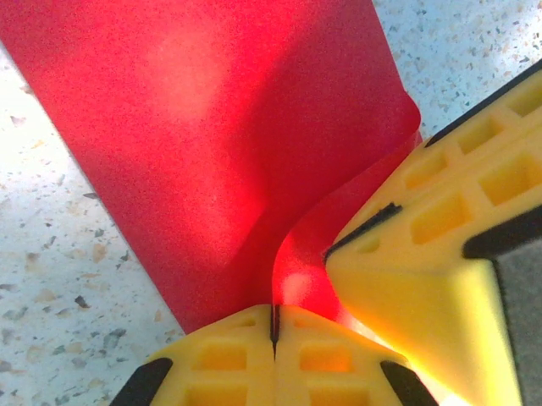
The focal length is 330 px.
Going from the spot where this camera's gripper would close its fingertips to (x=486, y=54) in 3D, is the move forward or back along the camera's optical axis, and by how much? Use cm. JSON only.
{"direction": "forward", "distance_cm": 2.5}

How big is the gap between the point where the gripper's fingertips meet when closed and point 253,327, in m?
0.02

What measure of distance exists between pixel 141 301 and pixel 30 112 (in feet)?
0.17

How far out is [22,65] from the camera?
0.228 feet

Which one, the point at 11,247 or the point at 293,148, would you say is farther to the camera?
the point at 293,148

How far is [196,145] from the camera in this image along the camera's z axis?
0.273ft

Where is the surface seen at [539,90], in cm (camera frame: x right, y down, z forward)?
(5.2, -2.2, 6.3)

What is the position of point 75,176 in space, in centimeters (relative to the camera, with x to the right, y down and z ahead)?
(-4.5, -0.6, 7.5)

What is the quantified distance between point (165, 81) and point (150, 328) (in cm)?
6.2

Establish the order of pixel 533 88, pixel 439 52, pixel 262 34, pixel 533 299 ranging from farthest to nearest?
pixel 439 52 → pixel 262 34 → pixel 533 88 → pixel 533 299

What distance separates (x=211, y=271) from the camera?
87mm

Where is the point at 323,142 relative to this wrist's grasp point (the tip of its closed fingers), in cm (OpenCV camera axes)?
(1.4, -5.2, 0.3)

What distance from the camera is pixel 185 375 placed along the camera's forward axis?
0.06 m

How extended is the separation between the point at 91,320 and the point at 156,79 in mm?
60

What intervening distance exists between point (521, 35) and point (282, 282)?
0.423 feet

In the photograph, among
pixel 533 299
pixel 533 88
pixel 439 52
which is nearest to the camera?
pixel 533 299

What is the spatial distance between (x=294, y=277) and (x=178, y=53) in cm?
6.6

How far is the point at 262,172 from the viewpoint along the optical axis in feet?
0.30

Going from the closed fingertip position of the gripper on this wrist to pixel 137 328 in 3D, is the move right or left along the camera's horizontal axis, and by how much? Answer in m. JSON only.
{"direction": "left", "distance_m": 0.035}

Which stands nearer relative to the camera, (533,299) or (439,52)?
(533,299)

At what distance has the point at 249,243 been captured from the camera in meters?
0.09

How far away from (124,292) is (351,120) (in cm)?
7.8

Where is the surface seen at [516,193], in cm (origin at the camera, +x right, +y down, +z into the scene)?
(4.0, -0.2, 5.3)

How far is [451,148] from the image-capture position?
7.0 centimetres

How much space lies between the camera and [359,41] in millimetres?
97

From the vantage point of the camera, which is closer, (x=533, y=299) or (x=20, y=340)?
(x=533, y=299)

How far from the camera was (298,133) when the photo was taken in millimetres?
93
